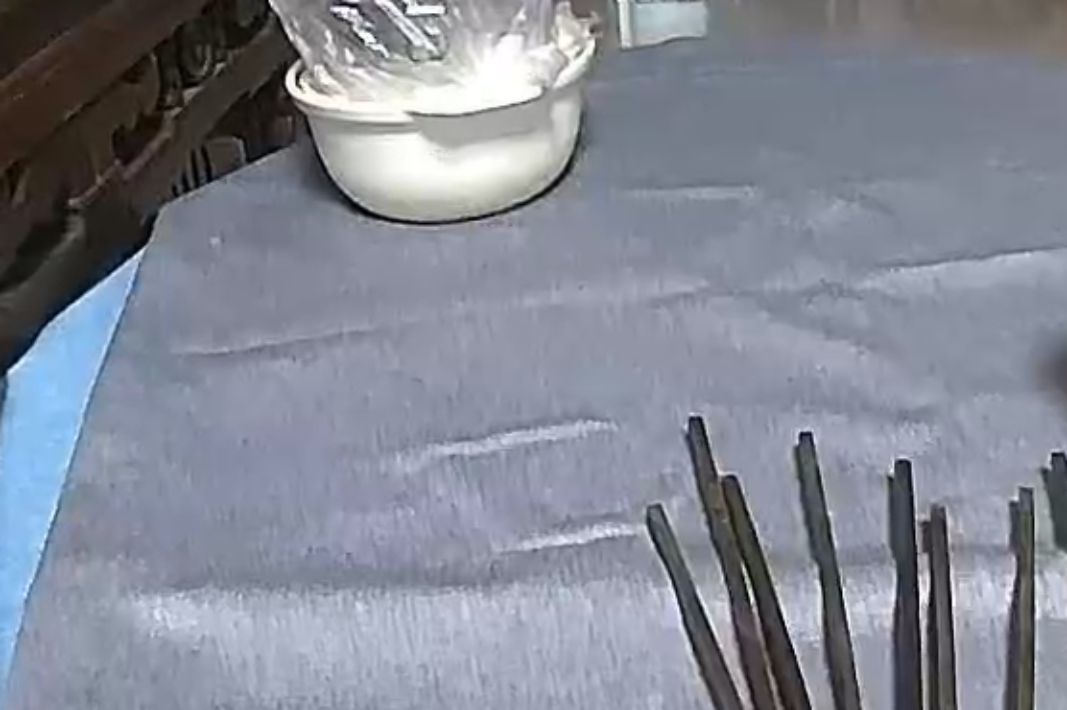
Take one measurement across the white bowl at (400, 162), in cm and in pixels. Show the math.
Physical size ≈ 14.9 cm
Edges: (318, 151), (579, 125)
Size in the image = sqrt((579 - 318)^2 + (151 - 125)^2) = 262 px
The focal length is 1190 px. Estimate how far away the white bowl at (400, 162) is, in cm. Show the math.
Distance = focal length * physical size / size in the image = 1190 * 14.9 / 262 = 67.7 cm
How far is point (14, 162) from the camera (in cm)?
60.0
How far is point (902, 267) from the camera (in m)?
0.580
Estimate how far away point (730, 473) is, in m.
0.460
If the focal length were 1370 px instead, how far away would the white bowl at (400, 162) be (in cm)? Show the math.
Distance = focal length * physical size / size in the image = 1370 * 14.9 / 262 = 77.9 cm
